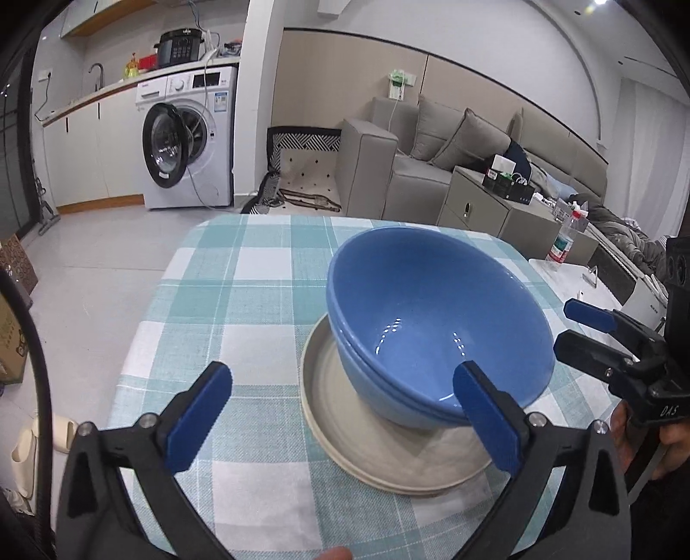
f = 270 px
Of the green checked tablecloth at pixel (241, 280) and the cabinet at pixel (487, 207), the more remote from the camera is the cabinet.
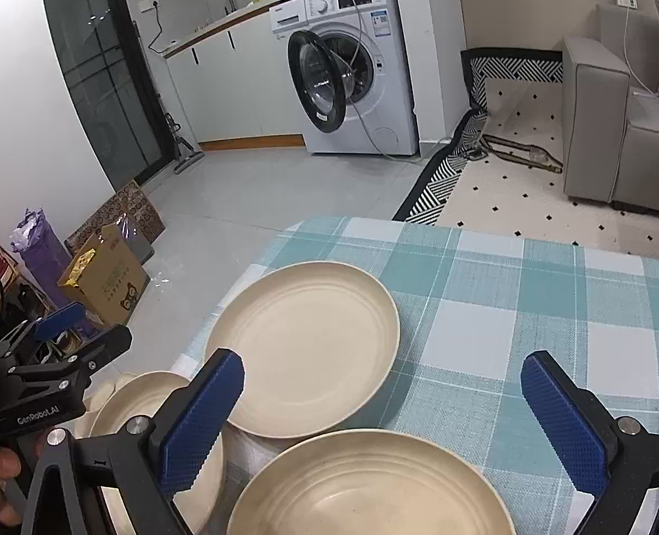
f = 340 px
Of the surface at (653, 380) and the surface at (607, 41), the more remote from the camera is the surface at (607, 41).
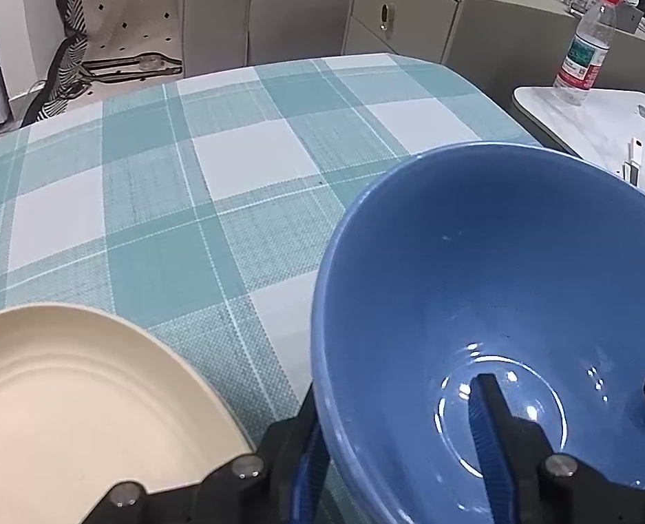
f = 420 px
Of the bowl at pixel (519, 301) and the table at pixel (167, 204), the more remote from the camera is the table.
